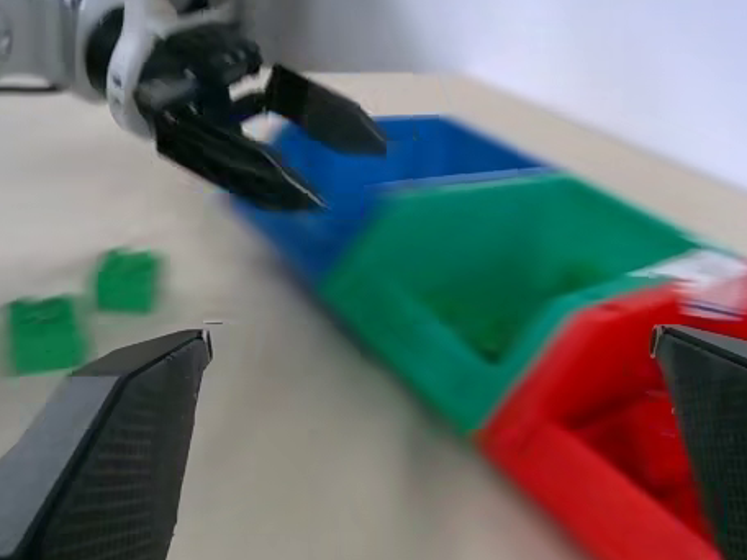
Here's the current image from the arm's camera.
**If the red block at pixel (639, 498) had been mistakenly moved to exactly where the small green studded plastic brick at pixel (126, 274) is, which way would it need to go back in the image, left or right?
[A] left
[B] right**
B

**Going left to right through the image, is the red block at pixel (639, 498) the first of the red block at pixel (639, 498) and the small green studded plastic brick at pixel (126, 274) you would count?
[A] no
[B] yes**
A

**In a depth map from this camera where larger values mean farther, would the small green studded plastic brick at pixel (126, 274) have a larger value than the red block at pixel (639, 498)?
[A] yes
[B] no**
A

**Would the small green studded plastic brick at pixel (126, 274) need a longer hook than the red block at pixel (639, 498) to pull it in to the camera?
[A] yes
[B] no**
A

